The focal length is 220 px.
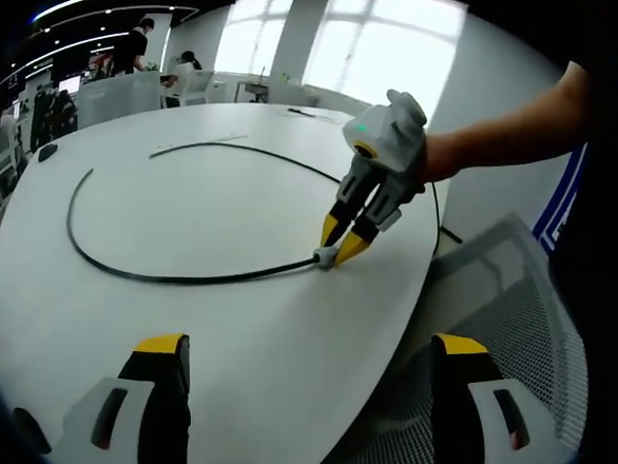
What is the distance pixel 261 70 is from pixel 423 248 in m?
3.816

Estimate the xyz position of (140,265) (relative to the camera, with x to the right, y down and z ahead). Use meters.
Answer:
(-0.185, 0.035, 0.193)

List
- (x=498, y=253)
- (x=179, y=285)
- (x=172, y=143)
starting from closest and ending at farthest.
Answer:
(x=179, y=285), (x=498, y=253), (x=172, y=143)

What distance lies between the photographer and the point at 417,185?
8.98 inches

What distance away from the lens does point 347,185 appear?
26.9cm

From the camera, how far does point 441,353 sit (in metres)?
0.077

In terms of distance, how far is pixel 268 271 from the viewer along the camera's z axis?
0.774 feet

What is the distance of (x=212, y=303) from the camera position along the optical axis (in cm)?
19.2

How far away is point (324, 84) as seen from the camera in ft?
8.011

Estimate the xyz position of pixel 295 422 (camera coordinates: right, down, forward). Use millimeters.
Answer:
(-10, 146, 125)

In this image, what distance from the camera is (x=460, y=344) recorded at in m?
0.077

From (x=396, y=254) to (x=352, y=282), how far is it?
0.365 ft

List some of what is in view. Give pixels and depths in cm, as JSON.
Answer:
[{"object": "gland", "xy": [325, 258], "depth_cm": 26.2}]

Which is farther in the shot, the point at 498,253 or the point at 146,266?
the point at 498,253

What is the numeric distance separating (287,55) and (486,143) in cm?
343.1

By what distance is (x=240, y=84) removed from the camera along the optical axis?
2.793 m

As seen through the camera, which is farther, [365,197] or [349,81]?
[349,81]

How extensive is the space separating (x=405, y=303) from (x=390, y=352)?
3.14 inches
